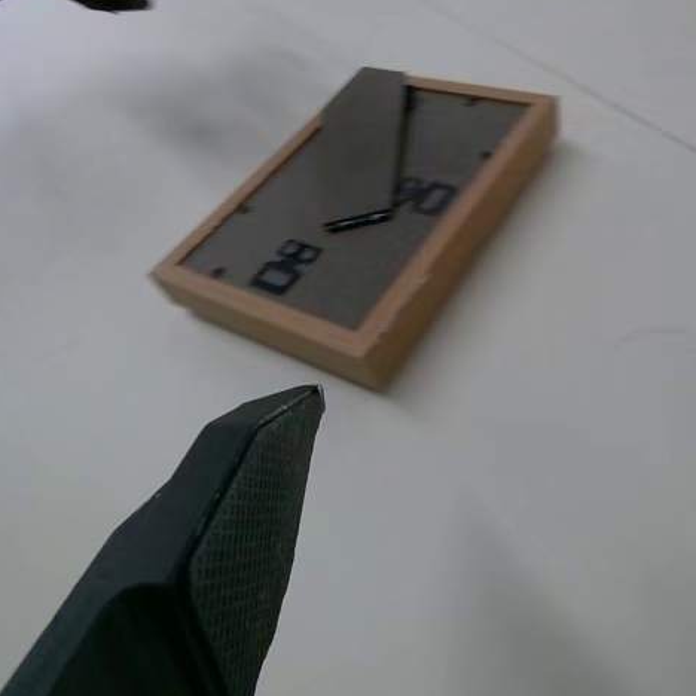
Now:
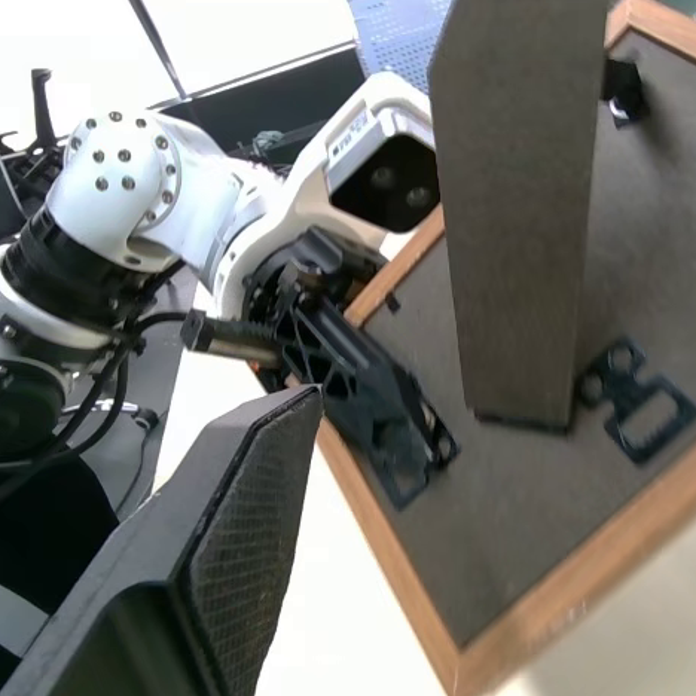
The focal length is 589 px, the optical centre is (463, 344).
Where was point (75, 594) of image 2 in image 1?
on the gripper
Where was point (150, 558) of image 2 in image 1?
on the gripper
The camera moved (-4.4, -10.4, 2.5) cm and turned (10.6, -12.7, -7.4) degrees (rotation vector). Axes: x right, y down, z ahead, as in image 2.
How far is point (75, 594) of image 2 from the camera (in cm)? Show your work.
Same point in image 1: it moves with the camera, so can't triangulate
Depth by eye ≈ 5.7 cm
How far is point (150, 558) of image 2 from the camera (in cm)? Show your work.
Same point in image 1: it moves with the camera, so can't triangulate
Depth by eye ≈ 5.8 cm
